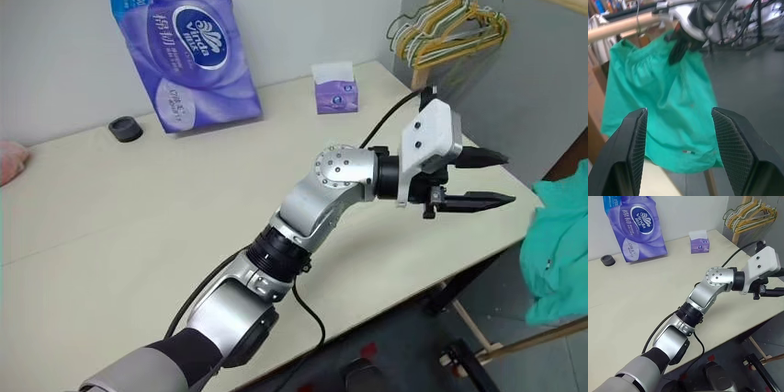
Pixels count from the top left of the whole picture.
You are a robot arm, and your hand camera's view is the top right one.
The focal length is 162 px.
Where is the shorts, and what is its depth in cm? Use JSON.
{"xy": [662, 110], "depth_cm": 36.6}
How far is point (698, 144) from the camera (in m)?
0.34
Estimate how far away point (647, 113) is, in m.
0.10
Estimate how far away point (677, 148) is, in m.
0.35
